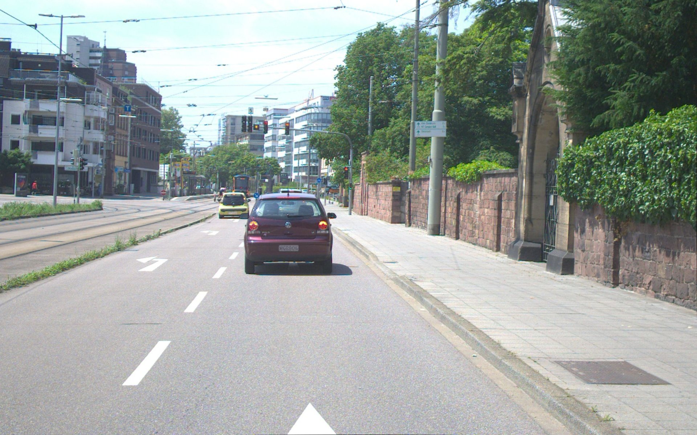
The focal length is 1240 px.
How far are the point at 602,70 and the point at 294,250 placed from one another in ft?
20.0

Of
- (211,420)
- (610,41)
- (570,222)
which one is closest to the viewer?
(211,420)

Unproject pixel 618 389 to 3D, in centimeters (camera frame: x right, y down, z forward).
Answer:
(201, 130, 920)

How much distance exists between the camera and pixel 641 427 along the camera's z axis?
24.8ft

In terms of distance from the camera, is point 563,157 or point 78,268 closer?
point 78,268

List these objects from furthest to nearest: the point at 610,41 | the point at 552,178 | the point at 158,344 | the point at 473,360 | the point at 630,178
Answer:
1. the point at 552,178
2. the point at 610,41
3. the point at 630,178
4. the point at 158,344
5. the point at 473,360

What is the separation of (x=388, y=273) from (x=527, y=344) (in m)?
10.9

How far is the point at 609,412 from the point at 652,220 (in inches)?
388

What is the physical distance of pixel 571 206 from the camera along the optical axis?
883 inches

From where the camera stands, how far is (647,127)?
57.1 ft

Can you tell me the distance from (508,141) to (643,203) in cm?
6214

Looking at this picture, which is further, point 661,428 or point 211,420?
point 211,420

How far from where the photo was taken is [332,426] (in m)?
8.03

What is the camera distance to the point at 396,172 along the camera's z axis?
210 ft

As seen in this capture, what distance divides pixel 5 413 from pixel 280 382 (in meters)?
2.22

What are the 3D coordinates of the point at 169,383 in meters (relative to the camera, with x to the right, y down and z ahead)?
(-1.40, 1.34, 9.83)

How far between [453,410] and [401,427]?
73cm

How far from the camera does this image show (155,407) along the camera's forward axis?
8.61 m

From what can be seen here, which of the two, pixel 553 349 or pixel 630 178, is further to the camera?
pixel 630 178

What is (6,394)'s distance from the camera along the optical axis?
359 inches

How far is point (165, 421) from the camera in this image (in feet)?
26.8

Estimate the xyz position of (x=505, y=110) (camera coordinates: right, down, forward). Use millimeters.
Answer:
(9712, -6233, 75731)

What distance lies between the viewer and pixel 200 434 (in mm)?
7709
